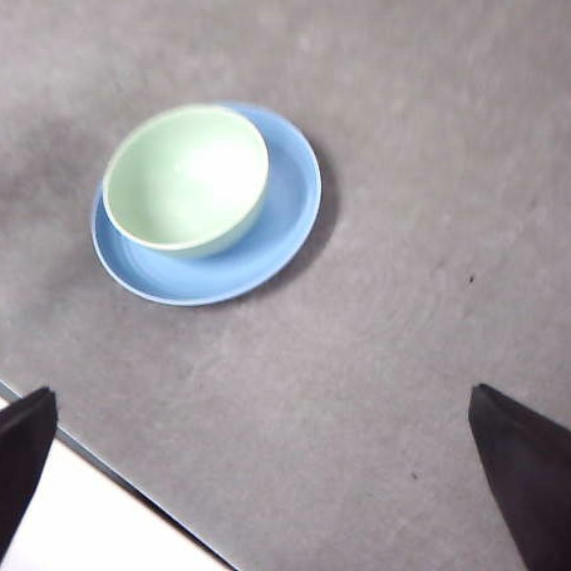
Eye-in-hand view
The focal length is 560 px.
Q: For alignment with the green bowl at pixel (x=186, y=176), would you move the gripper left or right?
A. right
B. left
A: B
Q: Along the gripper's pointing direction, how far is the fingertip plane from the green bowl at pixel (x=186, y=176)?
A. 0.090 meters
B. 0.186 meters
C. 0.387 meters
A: C
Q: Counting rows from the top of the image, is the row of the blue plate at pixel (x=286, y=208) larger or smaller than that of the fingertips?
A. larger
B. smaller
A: B
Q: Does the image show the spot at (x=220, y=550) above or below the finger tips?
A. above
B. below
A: B
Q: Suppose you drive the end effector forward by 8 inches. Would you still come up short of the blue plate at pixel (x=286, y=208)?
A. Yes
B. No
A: A
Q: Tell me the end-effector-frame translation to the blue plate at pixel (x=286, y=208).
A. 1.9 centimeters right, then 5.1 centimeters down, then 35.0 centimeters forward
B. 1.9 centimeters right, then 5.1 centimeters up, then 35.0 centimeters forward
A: A
